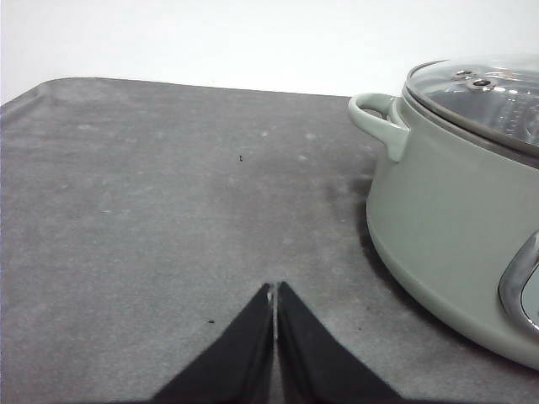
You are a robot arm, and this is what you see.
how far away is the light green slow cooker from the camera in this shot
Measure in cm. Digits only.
21.9

